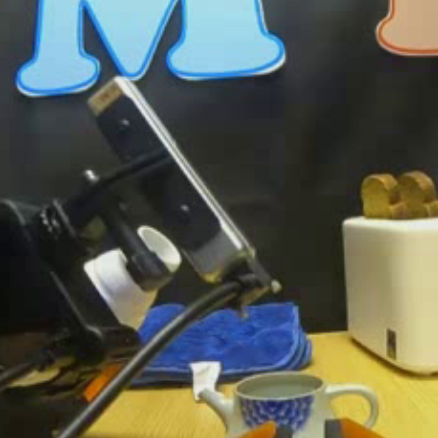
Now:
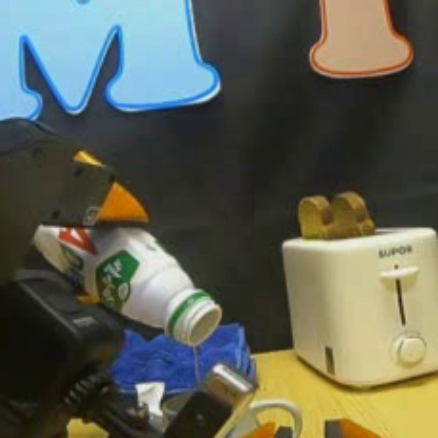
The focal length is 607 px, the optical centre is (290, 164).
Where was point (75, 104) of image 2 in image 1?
[134, 70]
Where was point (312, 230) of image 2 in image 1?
[377, 209]
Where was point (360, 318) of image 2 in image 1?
[427, 301]
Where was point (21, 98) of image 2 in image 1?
[79, 62]
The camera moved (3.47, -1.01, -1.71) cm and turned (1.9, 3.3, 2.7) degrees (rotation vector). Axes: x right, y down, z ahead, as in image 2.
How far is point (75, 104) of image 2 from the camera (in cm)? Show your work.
Same point in image 1: (134, 70)
Lens distortion: too large to triangulate
Estimated depth ≈ 77.2 cm
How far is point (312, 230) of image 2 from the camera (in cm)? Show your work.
Same point in image 1: (377, 209)
Lens distortion: too large to triangulate
Estimated depth ≈ 68.1 cm
